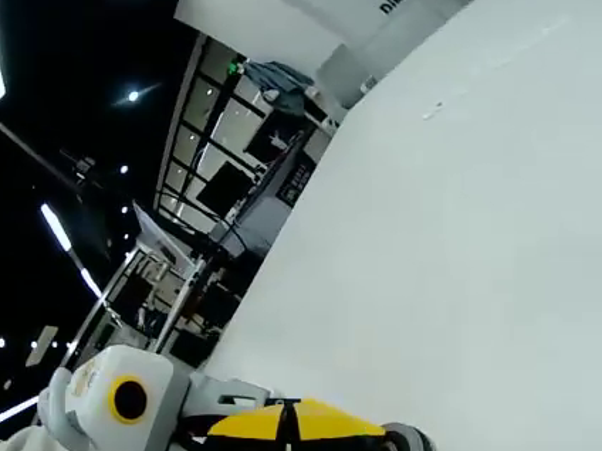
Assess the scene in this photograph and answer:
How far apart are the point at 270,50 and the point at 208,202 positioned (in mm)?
1496

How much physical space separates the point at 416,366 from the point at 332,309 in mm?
146

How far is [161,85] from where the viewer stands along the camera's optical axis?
3254 mm

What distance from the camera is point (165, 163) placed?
4442 millimetres

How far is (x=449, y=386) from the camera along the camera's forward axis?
0.139 metres

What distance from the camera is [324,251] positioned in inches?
17.51

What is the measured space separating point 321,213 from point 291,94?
198.6cm

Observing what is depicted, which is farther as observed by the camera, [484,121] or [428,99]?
[428,99]

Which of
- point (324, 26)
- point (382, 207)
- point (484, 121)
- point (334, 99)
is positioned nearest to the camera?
point (484, 121)

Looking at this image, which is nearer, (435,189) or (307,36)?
(435,189)

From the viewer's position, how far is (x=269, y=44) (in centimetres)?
223.7

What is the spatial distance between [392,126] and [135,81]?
3.485 m

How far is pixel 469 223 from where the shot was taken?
221mm

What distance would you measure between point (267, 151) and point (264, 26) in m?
1.293

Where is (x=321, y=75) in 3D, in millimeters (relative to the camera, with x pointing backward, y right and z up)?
(-2222, 180, 1215)

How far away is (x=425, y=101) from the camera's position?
0.519 m

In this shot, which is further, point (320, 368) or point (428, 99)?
point (428, 99)

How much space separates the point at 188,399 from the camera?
0.160 metres

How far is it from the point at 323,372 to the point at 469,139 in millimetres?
294

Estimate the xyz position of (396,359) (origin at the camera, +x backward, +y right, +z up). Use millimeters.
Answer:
(-189, 69, -92)

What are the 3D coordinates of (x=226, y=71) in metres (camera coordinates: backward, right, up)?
(-3.342, -0.880, 1.954)

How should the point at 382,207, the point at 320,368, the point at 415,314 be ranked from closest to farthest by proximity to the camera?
the point at 415,314, the point at 320,368, the point at 382,207

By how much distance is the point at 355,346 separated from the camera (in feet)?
0.771
